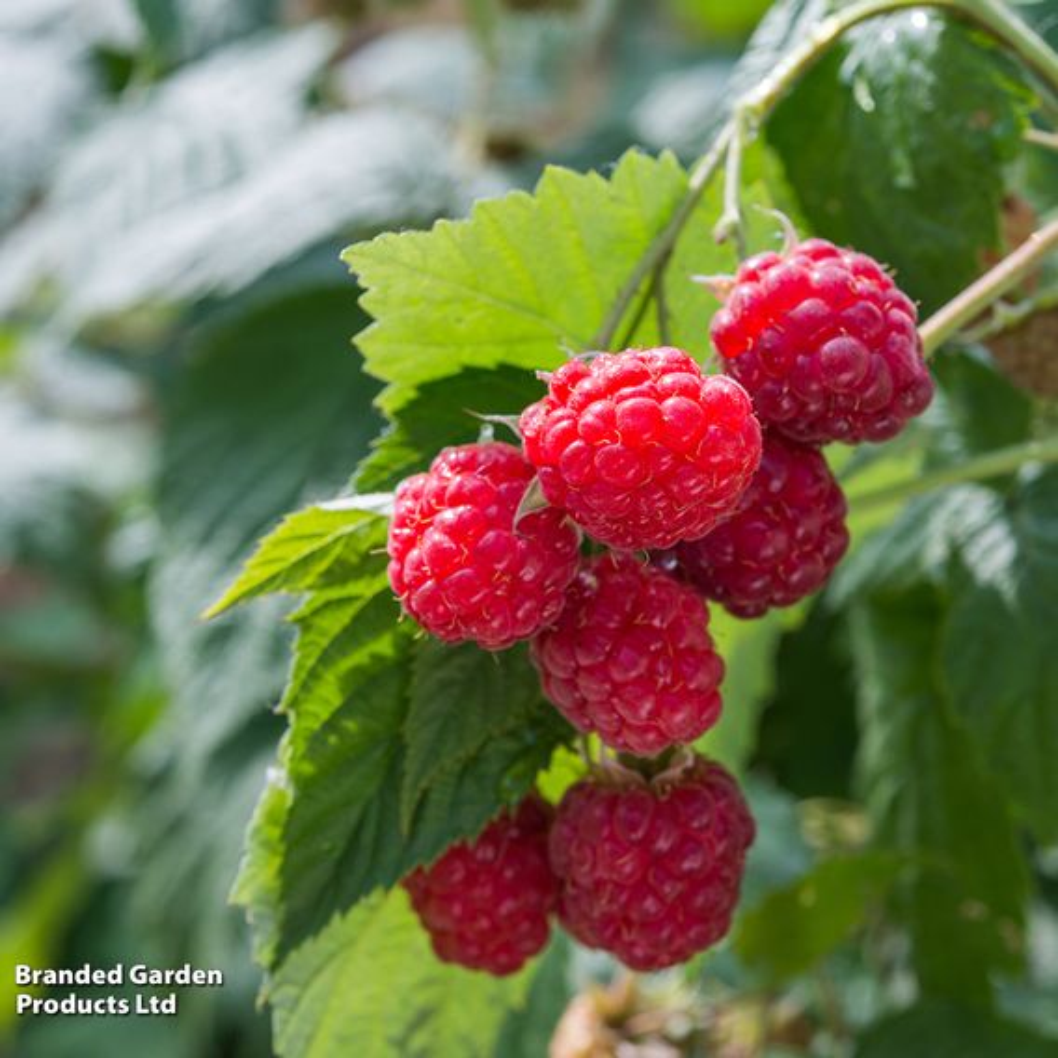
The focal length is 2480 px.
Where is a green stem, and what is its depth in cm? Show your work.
Position in the image: (664, 237)
Edges: (596, 349), (731, 125)
Apparent size = sqrt((731 - 596)^2 + (349 - 125)^2) = 262 px
True size ≈ 2.6 cm
Depth = focal length * true size / apparent size = 2480 * 2.6 / 262 = 24.6 cm
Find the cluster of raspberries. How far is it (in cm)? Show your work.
Position in the image: (647, 591)
Edges: (490, 965), (798, 244)
Apparent size = sqrt((798 - 490)^2 + (965 - 244)^2) = 784 px
True size ≈ 7.2 cm
Depth = focal length * true size / apparent size = 2480 * 7.2 / 784 = 22.8 cm
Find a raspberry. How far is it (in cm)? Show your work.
Position in the image: (641, 446)
Edges: (522, 431), (759, 461)
Apparent size = sqrt((759 - 522)^2 + (461 - 431)^2) = 239 px
True size ≈ 2.1 cm
Depth = focal length * true size / apparent size = 2480 * 2.1 / 239 = 21.8 cm
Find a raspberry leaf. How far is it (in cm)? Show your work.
Position in the image: (537, 274)
Edges: (358, 338), (768, 200)
Apparent size = sqrt((768 - 358)^2 + (338 - 200)^2) = 433 px
True size ≈ 4.4 cm
Depth = focal length * true size / apparent size = 2480 * 4.4 / 433 = 25.2 cm
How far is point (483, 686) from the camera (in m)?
0.235
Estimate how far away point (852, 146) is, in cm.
27.0
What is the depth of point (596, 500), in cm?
21.6
